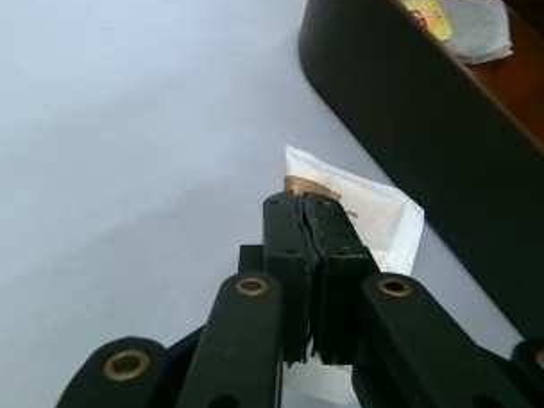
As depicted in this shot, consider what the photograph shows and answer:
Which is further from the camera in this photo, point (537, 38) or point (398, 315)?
point (537, 38)

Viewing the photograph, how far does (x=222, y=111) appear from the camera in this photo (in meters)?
0.167

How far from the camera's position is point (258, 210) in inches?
6.05

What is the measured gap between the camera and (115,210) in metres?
0.147

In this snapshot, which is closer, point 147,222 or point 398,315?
point 398,315

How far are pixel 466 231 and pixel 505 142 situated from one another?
42 millimetres

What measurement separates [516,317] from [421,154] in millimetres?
70

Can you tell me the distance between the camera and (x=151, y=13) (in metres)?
0.182

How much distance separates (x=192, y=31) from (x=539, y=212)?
15.8 centimetres

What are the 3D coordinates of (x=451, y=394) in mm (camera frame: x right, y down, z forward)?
(22, 24, 48)

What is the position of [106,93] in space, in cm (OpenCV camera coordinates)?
(-7.1, -4.7, 16.4)

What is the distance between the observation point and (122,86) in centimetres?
16.6

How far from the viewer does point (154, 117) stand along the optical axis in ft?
0.534

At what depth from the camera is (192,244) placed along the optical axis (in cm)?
14.6

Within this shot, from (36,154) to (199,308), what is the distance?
89mm

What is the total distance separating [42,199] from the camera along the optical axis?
0.474 feet

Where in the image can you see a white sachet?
(373,224)

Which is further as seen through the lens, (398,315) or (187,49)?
(187,49)
